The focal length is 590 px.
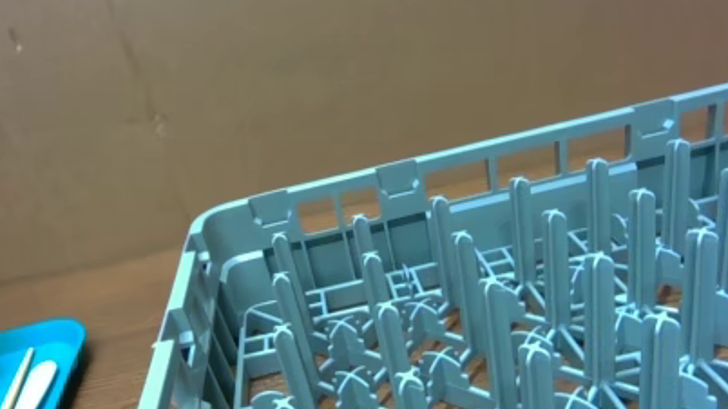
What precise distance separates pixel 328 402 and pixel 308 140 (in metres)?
0.311

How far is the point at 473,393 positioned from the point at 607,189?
0.193m

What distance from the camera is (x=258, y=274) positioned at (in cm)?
43.6

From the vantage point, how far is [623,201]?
45.6 cm

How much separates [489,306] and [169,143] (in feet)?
1.329

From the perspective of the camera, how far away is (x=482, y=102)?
1.991 ft

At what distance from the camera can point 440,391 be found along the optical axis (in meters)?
0.335

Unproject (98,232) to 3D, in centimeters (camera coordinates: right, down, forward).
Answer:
(-28.7, 3.0, 61.3)

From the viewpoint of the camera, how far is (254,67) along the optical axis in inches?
22.31

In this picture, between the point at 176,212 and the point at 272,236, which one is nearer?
the point at 272,236

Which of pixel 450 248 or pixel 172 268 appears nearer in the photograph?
pixel 450 248

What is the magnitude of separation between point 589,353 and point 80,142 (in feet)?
1.641

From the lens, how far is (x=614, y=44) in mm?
601

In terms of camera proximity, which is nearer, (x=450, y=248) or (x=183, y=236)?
(x=450, y=248)

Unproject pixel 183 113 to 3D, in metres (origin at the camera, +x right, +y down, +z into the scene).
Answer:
(-0.179, -0.090, 0.575)

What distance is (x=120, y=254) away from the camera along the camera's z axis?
62.6 cm

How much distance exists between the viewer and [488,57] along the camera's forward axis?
591 millimetres

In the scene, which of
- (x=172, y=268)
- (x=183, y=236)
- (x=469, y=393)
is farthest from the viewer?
(x=183, y=236)

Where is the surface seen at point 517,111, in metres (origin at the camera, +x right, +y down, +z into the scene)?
(0.153, -0.094, 0.616)

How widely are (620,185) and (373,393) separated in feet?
0.802

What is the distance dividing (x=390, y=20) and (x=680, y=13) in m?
0.281

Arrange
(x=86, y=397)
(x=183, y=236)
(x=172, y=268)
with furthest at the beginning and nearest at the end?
(x=183, y=236) → (x=172, y=268) → (x=86, y=397)

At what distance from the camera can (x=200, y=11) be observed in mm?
541
